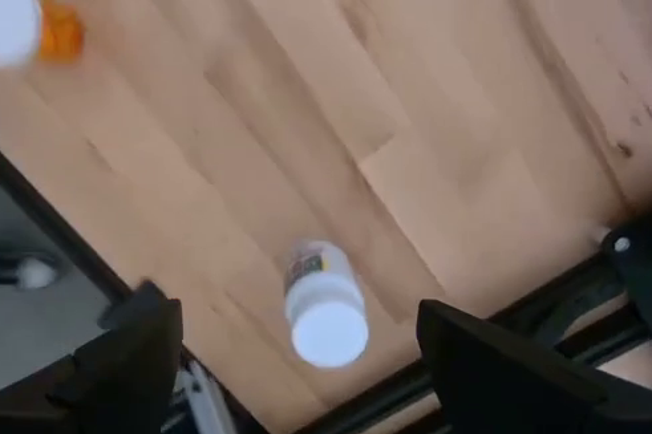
the white bottle near (324,299) measured width (centimeters) = 4.6
